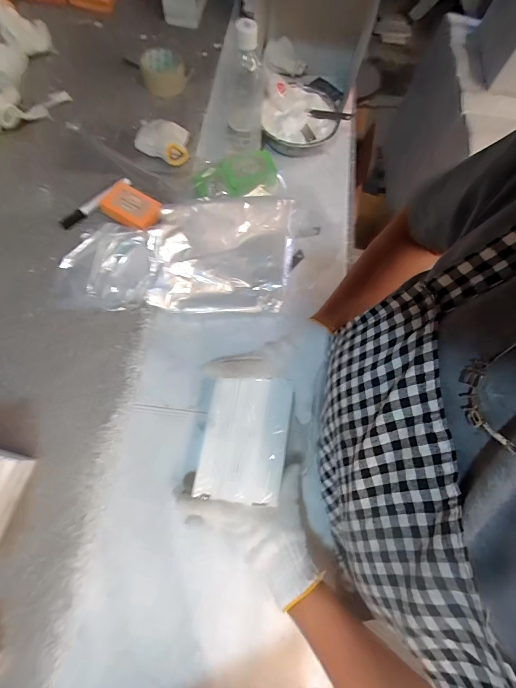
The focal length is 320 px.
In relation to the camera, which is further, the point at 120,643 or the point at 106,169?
the point at 106,169

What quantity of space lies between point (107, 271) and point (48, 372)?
177 millimetres

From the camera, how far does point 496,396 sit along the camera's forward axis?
0.171 meters

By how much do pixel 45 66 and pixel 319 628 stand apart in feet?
3.597

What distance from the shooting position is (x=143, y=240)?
0.518 m

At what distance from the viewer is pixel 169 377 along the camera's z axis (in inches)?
19.14

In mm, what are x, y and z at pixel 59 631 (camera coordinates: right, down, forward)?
(-236, 340, 383)

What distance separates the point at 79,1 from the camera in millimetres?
772

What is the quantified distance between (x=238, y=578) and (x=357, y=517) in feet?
0.852

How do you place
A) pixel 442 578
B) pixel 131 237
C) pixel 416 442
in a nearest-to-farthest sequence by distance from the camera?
pixel 442 578
pixel 416 442
pixel 131 237

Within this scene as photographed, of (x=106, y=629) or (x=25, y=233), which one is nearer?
(x=106, y=629)

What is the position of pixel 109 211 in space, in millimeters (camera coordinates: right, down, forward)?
(-260, -231, 564)

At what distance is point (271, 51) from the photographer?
663mm

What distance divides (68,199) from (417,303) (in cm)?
62.2

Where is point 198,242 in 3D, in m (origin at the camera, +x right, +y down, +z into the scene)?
(-0.097, -0.163, 0.522)

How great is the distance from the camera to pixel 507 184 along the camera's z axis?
21.2 cm

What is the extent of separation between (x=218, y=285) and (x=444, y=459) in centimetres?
40.6

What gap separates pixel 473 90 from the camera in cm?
101.7

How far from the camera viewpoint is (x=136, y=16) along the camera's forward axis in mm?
777

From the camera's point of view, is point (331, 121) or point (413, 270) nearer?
point (413, 270)

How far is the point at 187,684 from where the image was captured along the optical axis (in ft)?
1.196

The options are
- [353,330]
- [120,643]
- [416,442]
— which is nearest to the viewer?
[416,442]

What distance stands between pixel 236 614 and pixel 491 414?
391mm
